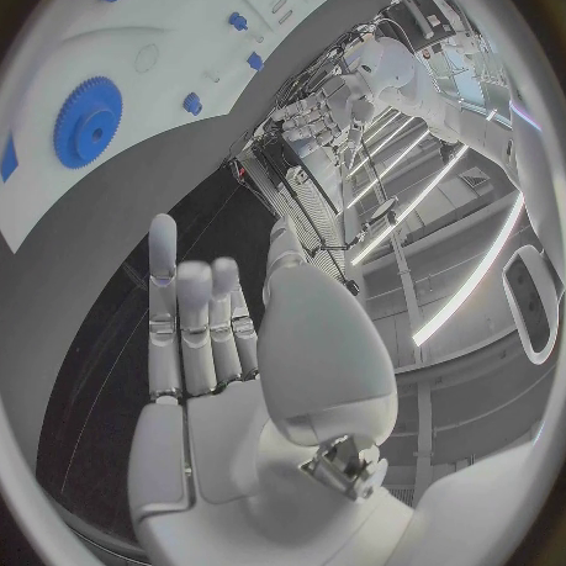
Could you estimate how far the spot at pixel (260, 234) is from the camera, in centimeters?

Estimated at 102.9 cm.

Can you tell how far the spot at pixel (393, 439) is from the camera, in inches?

I'd estimate 62.1 in.

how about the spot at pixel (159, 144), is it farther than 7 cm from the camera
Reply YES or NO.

YES

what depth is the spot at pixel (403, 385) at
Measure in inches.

58.1 in, roughly.

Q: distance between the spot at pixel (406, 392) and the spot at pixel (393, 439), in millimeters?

About 542 mm.

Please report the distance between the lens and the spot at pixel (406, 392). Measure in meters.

Close to 1.693 m.

